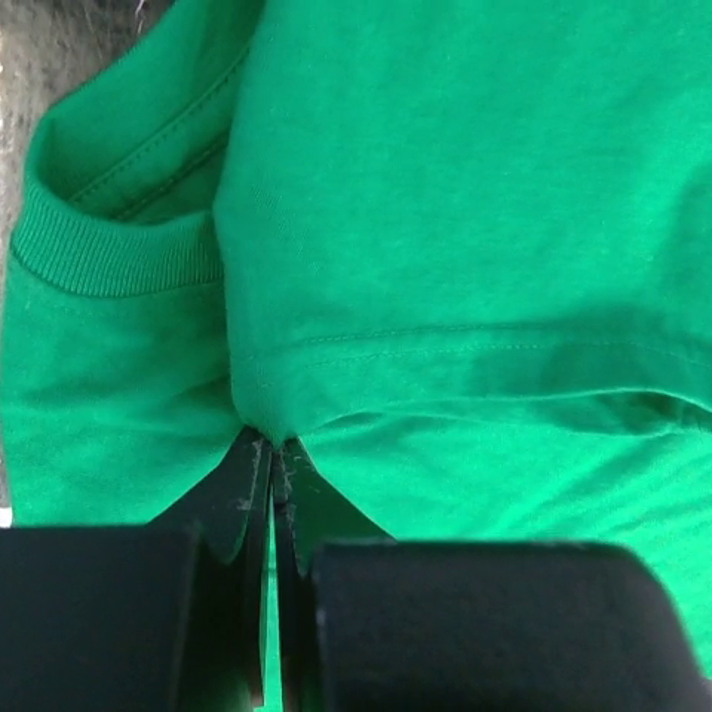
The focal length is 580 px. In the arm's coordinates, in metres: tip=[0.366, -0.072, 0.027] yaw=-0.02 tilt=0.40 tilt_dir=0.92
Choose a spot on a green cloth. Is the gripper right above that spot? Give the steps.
Green cloth: at (435, 241)
Spot straight below the gripper: (264, 410)
Gap right in the picture: about 0.042 m
Gap up in the picture: about 0.047 m
Picture right, in the arm's axes = (cos(yaw), sin(yaw)) = (cos(-0.02), sin(-0.02)) = (1.000, -0.020)
Picture up, in the arm's axes = (-sin(yaw), cos(yaw)) = (0.020, 1.000)
Move = gap right * picture right + gap up * picture up = 0.042 * (1.000, -0.020) + 0.047 * (0.020, 1.000) = (0.043, 0.046) m
Goal = tip + move = (0.366, -0.072) + (0.043, 0.046) = (0.409, -0.026) m
Length of the move = sqrt(0.043^2 + 0.046^2) = 0.063 m
Lined up (within 0.02 m)? 0.063 >= 0.02, so no
